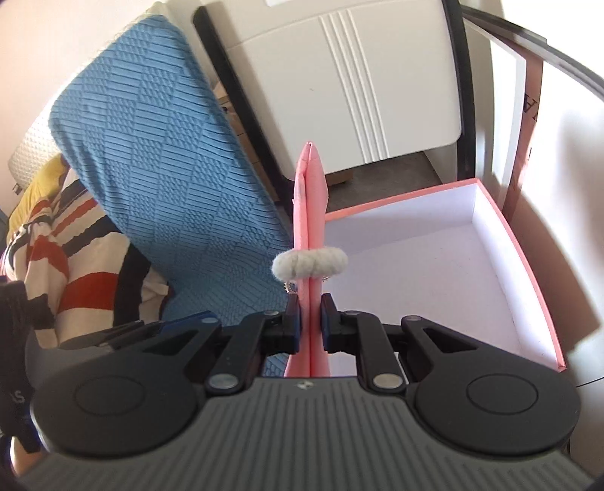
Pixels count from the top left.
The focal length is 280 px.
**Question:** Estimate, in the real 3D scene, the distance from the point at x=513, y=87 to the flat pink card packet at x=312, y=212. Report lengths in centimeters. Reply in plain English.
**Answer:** It comes to 31.8 cm.

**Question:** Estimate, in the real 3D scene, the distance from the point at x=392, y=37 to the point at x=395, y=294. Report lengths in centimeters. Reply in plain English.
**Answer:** It comes to 36.1 cm.

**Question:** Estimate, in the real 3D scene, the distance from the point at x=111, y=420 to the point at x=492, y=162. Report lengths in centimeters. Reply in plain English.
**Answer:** It comes to 49.5 cm.

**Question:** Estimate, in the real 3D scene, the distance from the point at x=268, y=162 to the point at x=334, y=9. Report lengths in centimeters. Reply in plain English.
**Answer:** It comes to 22.3 cm.

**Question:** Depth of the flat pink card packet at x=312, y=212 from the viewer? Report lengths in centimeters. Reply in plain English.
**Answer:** 13.3 cm from the camera.

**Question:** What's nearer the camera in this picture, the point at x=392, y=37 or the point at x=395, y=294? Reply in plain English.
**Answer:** Should be the point at x=392, y=37.

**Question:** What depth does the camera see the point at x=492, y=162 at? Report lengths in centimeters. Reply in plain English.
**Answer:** 36.2 cm.

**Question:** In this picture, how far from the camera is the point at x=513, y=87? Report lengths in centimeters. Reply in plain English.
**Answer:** Its depth is about 23.3 cm.

